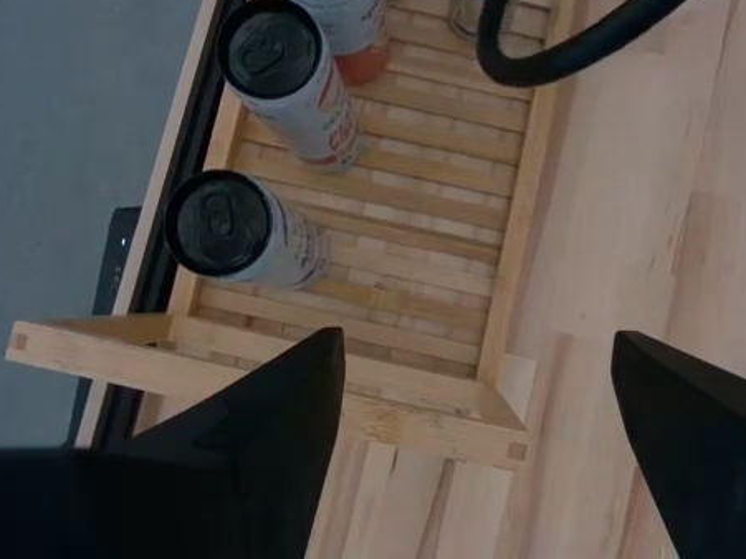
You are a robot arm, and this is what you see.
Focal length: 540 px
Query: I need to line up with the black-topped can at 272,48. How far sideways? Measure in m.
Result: 0.099 meters left
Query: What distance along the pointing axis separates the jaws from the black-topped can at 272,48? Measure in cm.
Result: approx. 19.9 centimeters
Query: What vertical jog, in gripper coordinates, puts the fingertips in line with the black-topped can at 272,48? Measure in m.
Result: 0.067 meters up
